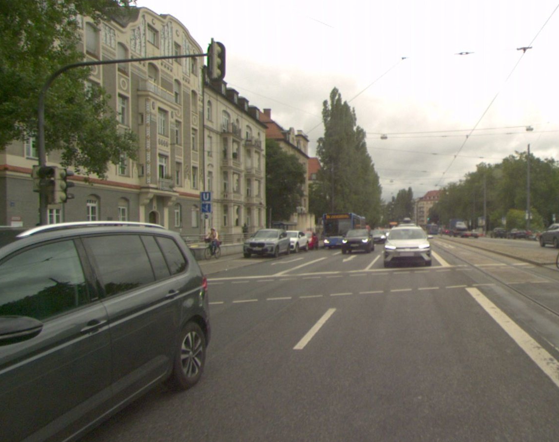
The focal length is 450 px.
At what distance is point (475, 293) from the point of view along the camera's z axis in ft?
31.2

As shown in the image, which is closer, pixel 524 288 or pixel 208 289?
pixel 524 288

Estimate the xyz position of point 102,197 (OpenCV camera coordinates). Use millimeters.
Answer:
(-11120, -1538, 34606)

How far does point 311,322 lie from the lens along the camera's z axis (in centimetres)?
800

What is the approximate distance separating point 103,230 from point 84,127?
2259 centimetres

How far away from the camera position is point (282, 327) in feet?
25.7

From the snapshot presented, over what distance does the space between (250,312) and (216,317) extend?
68cm

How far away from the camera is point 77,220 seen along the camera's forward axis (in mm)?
32365

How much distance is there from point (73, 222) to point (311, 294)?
2424 centimetres

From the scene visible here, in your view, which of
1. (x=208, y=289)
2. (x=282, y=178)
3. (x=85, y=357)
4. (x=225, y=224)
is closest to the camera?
(x=85, y=357)

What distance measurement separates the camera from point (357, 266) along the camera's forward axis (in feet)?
60.7

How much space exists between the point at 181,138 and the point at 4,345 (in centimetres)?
4324

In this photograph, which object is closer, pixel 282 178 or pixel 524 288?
pixel 524 288

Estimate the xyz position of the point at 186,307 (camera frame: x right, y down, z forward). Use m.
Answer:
(-0.84, 0.86, 4.86)

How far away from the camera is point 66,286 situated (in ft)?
11.6

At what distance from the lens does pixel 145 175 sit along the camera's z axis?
127 feet

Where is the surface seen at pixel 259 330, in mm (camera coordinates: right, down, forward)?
(-243, 1833, 7852)

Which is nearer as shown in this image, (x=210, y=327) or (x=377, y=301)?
(x=210, y=327)

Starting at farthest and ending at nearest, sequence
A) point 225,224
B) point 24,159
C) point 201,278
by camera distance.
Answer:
point 225,224 → point 24,159 → point 201,278

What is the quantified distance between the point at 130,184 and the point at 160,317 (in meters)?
34.6

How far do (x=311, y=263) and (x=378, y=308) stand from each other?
12808 mm

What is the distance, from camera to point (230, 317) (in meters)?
9.12

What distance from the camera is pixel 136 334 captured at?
3938 millimetres
